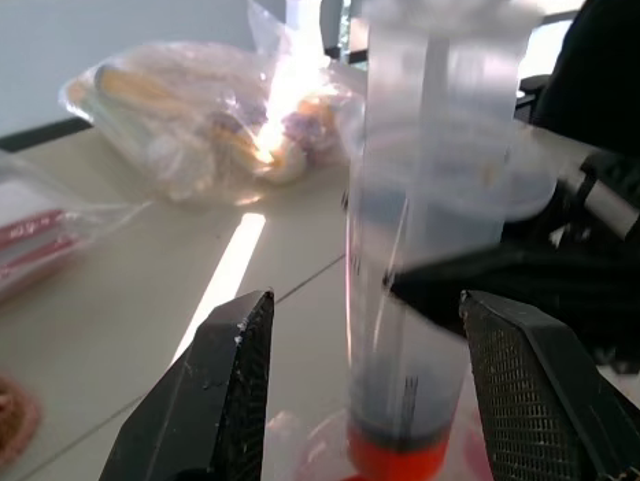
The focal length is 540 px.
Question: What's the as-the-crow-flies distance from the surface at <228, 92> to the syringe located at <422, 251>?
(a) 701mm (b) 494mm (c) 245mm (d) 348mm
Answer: (b) 494mm

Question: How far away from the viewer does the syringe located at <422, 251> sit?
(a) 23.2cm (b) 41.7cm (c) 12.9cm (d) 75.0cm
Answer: (c) 12.9cm

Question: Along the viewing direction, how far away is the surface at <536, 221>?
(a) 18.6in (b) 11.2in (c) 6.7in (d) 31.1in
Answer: (c) 6.7in

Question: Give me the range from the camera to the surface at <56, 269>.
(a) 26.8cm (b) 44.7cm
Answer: (b) 44.7cm

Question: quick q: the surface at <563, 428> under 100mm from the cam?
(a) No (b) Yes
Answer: (b) Yes

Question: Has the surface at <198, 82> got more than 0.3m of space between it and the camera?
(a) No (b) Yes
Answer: (b) Yes

